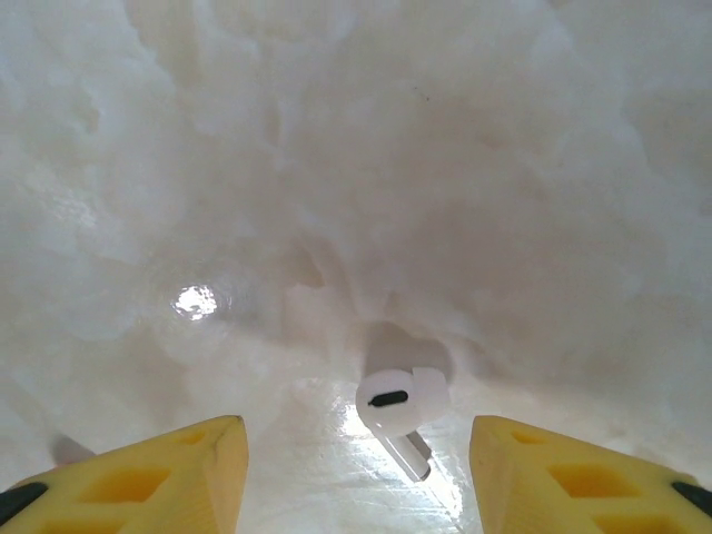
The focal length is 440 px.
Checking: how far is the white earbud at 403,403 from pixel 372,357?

1.4 cm

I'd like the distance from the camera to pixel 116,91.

10.6 cm

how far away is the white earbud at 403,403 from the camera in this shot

10.2 cm

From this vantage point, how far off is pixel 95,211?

11.4 cm

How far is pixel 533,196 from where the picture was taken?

9.6 cm

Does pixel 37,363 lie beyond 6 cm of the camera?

yes

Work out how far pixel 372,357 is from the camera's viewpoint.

11.0 cm

